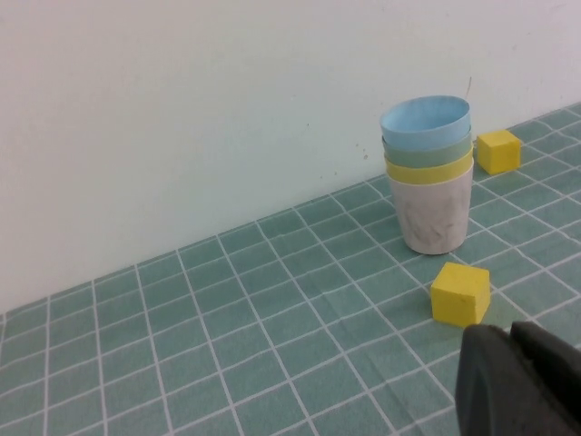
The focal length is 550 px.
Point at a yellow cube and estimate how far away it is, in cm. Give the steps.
Location: (460, 292)
Endpoints: (454, 324), (466, 265)
Apparent size = √((466 − 454)² + (324 − 265)²) = 60 px
Actual size ≈ 4.9 cm
Distance from the camera = focal length × actual size / apparent size = 550 × 4.9 / 60 = 44.9 cm
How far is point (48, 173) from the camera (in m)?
0.560
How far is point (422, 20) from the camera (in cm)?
62.5
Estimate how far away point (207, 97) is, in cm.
57.9
